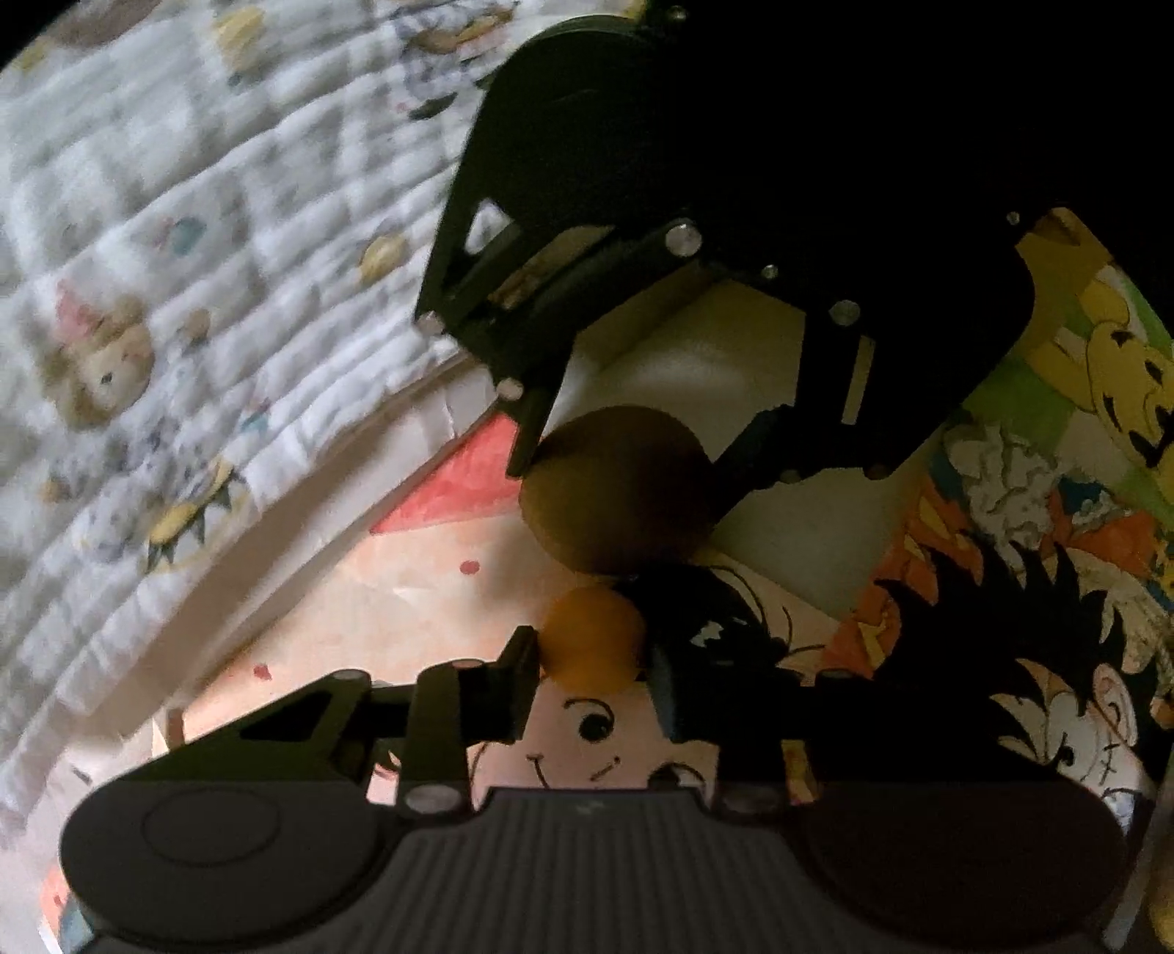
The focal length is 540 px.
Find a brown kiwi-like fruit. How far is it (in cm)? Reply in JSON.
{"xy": [617, 488], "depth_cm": 16.3}
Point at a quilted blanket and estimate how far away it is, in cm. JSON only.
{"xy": [226, 180], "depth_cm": 8.5}
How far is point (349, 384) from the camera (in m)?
0.138
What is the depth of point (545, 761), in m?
0.157
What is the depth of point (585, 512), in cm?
16.5
